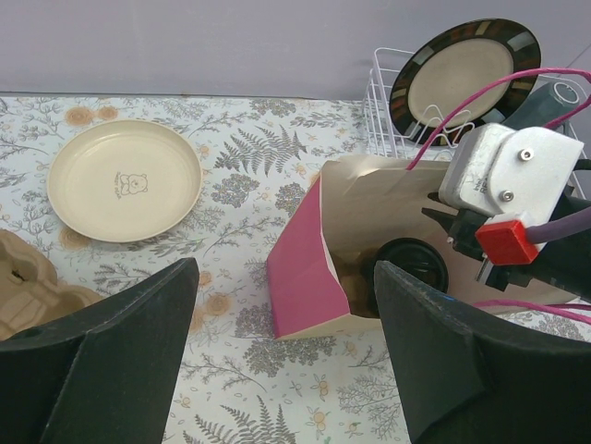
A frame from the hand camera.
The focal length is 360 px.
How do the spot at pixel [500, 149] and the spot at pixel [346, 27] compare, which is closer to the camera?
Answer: The spot at pixel [500, 149].
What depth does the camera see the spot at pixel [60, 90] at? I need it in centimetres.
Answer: 57.2 centimetres.
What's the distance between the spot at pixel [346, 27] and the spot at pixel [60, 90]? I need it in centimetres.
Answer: 46.5 centimetres.
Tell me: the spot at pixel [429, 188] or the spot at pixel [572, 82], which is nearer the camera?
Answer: The spot at pixel [429, 188].
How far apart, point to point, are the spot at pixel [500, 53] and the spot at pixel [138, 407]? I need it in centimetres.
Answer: 63.2 centimetres.
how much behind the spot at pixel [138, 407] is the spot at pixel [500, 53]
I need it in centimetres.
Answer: 43.2 centimetres.
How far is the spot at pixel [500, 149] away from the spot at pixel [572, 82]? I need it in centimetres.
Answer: 77.5 centimetres.
